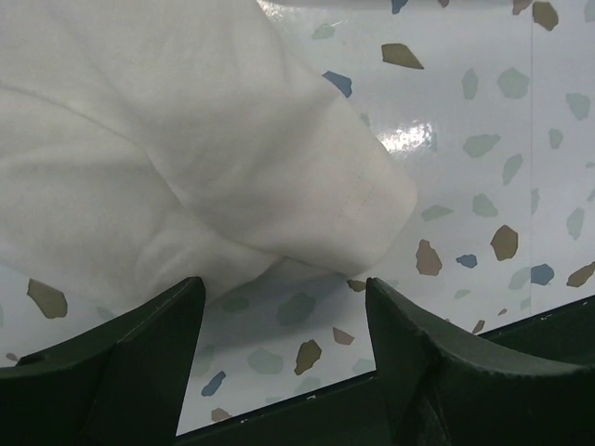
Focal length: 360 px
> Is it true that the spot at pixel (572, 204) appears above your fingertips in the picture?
Yes.
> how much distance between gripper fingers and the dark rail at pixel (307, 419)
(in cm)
Close to 8.5 cm.
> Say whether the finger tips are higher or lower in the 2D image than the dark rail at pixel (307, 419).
The finger tips are higher in the 2D image.
